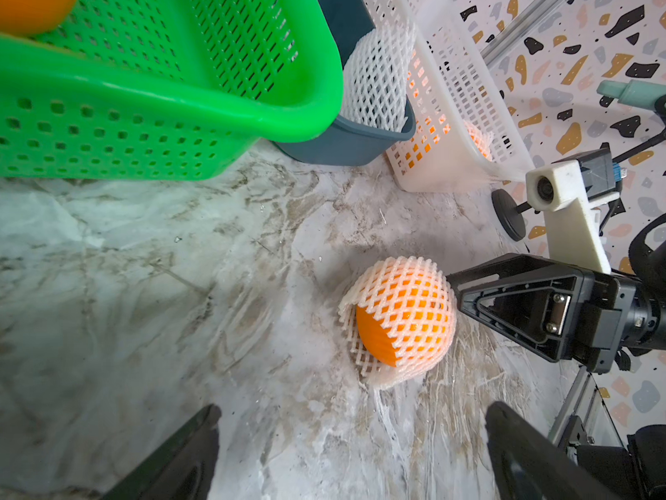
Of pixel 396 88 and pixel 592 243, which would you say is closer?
pixel 592 243

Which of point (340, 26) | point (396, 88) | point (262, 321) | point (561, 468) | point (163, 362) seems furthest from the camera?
point (340, 26)

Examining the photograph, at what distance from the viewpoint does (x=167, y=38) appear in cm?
21.9

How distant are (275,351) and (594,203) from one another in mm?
246

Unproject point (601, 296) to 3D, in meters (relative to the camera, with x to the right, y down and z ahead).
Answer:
(0.190, 0.030, 0.184)

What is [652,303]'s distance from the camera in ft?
0.645

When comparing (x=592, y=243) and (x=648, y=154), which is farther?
(x=648, y=154)

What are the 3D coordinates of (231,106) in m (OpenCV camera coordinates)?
(-0.036, -0.049, 0.106)

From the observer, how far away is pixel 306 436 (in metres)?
0.172

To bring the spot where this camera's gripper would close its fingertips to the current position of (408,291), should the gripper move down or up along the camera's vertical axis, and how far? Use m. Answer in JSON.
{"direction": "up", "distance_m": 0.027}

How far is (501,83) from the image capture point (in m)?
0.672

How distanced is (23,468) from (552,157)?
0.833m

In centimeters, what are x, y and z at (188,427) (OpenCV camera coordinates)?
(-4.2, 4.9, 8.3)

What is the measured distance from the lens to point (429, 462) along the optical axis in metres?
0.220

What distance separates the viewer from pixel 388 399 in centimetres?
21.9

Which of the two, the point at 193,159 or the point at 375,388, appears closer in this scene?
the point at 193,159

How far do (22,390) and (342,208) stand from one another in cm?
22.1

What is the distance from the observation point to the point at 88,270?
14.2 centimetres

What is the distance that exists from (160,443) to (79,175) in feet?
0.407

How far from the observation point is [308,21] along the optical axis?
16.6cm

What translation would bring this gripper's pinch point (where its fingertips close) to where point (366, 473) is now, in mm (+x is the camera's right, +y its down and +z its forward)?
(17, 89, 92)

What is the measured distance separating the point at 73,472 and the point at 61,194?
117 mm

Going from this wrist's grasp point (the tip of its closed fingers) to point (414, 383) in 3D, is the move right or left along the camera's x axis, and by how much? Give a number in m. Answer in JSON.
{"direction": "right", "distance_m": 0.067}

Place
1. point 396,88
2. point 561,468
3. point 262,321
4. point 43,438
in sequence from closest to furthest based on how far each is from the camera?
point 561,468
point 43,438
point 262,321
point 396,88

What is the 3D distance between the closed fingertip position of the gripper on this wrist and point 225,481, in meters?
0.095

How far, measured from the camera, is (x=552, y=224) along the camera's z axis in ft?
0.735

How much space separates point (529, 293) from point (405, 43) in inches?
8.96
